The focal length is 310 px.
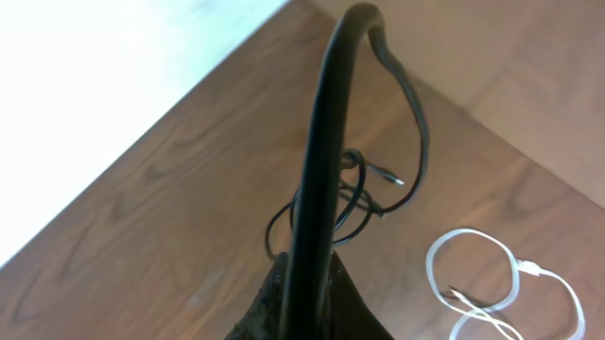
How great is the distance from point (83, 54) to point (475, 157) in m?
0.603

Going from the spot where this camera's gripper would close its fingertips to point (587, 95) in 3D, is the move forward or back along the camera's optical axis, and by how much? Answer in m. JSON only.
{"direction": "forward", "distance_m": 0.234}

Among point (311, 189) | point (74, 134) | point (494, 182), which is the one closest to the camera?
point (311, 189)

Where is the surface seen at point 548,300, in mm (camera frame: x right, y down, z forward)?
(340, 181, 415)

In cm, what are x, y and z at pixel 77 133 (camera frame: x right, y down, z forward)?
(-36.8, -5.7, 50.3)

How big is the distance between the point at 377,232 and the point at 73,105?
509 mm

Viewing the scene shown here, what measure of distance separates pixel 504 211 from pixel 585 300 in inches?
5.71

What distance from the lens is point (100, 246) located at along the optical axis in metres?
0.548

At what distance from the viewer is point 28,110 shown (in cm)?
42.9

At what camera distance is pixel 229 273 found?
0.498 meters

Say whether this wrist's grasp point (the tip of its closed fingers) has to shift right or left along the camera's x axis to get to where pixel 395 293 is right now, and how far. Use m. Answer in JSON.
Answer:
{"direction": "right", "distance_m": 0.142}

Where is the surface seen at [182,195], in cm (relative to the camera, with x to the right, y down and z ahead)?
(-20.9, 4.8, 55.0)

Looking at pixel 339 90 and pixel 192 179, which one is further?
pixel 192 179

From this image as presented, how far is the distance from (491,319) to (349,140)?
1.086ft

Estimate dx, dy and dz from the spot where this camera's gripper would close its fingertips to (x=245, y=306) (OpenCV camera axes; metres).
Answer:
(-0.084, 0.182, 0.384)

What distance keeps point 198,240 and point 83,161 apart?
25.6cm

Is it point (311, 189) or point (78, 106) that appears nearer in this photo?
point (311, 189)

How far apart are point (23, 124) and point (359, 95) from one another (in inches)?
20.45

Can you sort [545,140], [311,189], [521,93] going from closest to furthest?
[311,189], [521,93], [545,140]

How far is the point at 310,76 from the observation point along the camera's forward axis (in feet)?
1.882

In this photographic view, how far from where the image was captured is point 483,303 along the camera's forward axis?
0.427 metres

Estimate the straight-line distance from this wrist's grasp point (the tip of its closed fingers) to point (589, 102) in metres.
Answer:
0.410

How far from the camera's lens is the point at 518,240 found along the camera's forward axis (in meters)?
0.441

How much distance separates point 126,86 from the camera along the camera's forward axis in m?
0.510

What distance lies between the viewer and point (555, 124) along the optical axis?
38.7 centimetres

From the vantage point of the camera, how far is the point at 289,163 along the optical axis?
1.748 ft
